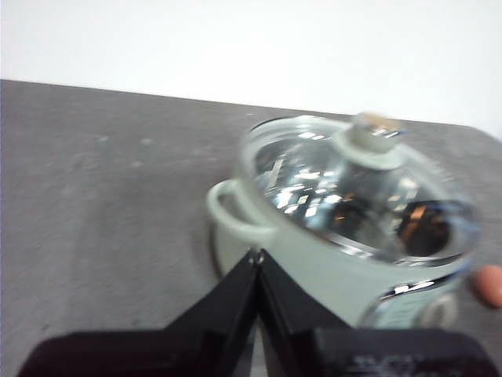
If this photo were mirrored by mistake, on which side of the lid would the egg at pixel (489, 275) appear, right or left?

left

Which edge of the image, right or left, is the egg at pixel (489, 275) closer to than the gripper is?

right

Measuring in pixels up from the bottom edge of the photo, is the lid at a greater height than the egg at pixel (489, 275)?

yes

If the gripper pulled the lid sideways toward itself, which way would the lid slide, left or right, from the camera's view?

left

